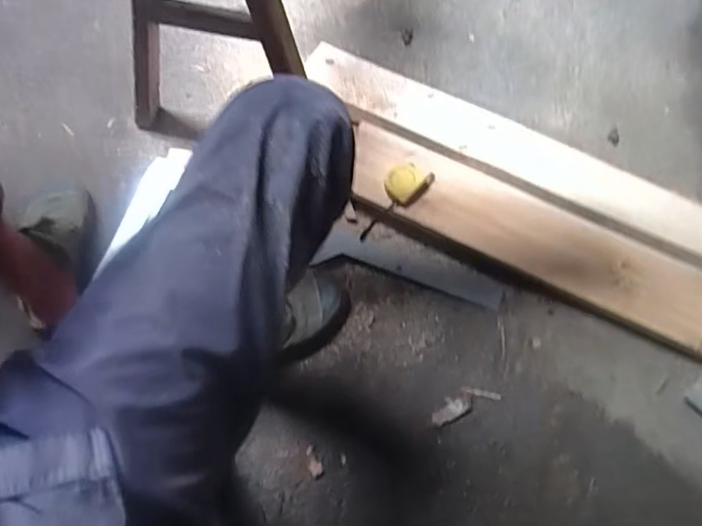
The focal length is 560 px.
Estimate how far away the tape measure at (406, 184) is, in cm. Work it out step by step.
Edge pixels: (431, 172), (399, 205)
Actual size ~ 7.3 cm
Size in pixels = sqrt((431 - 399)**2 + (205 - 172)**2) = 46 px
Depth = focal length * actual size / size in pixels = 560 * 7.3 / 46 = 88.9 cm
